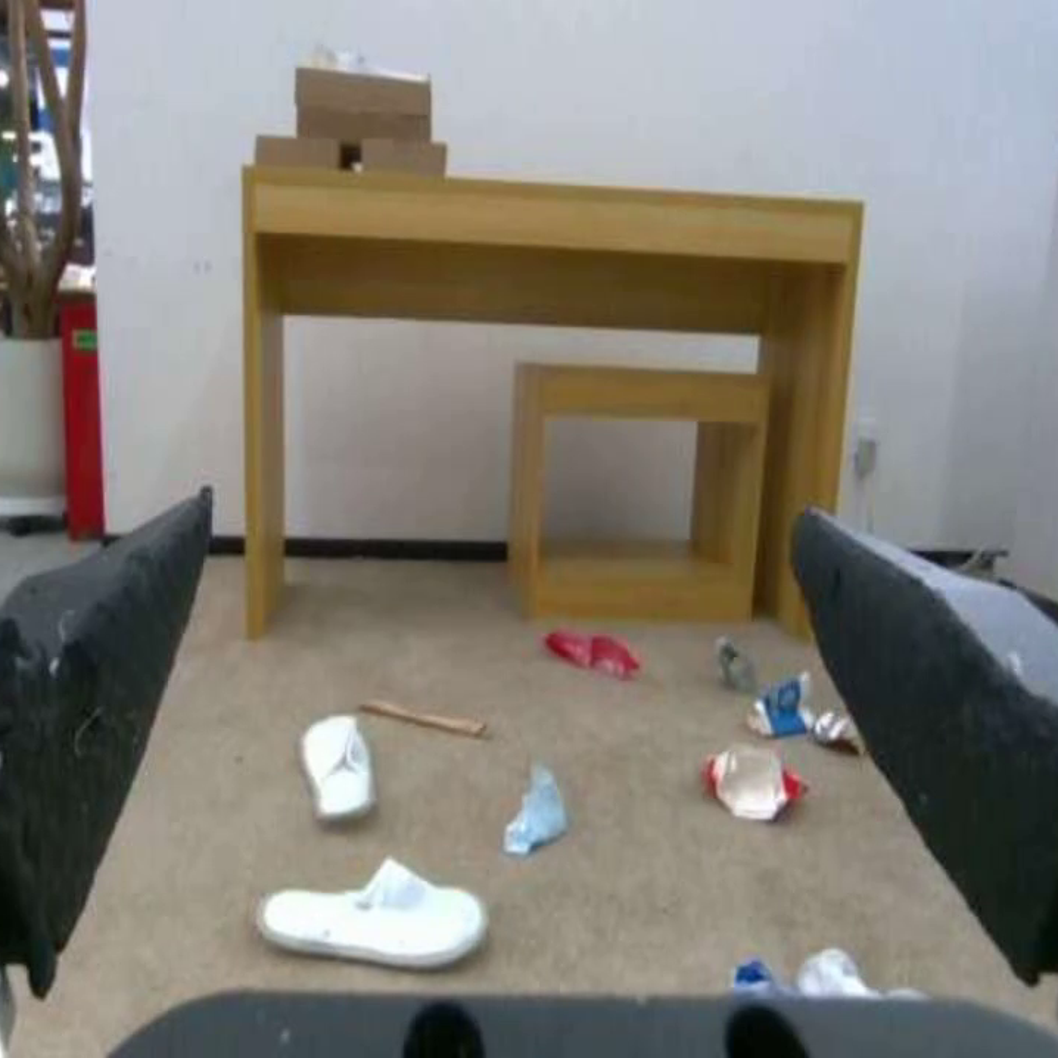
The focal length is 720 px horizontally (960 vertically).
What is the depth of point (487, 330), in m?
2.192
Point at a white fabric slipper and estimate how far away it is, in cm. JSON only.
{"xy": [408, 923], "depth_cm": 81.7}
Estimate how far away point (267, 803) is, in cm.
105.7
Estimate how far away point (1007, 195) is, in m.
2.230
